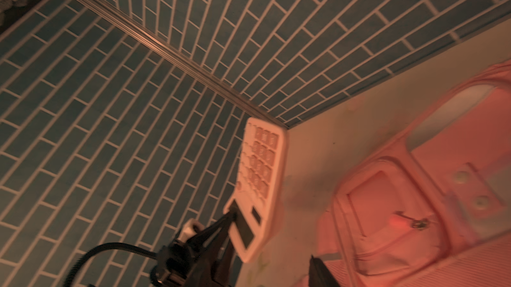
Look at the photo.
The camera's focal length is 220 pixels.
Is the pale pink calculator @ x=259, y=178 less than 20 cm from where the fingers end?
Yes

